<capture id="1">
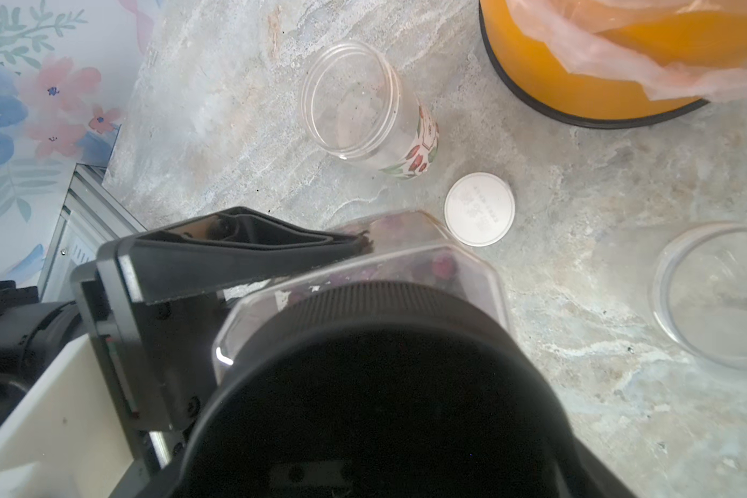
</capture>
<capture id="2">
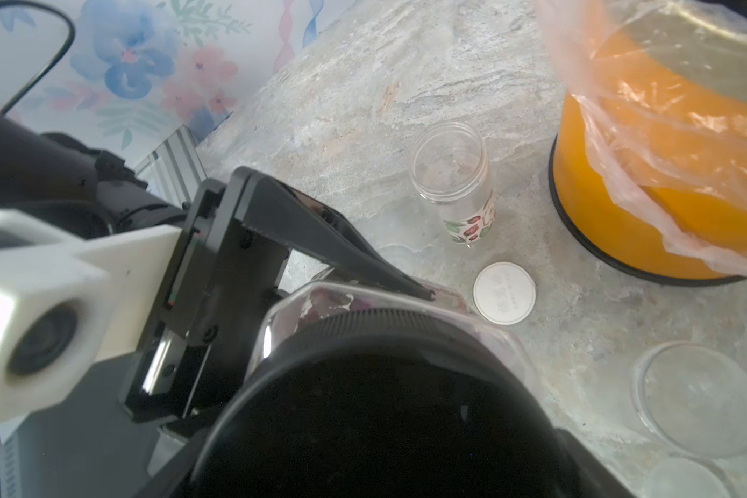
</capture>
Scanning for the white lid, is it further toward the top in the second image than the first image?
no
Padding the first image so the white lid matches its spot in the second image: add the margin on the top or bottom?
top
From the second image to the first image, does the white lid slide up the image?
yes
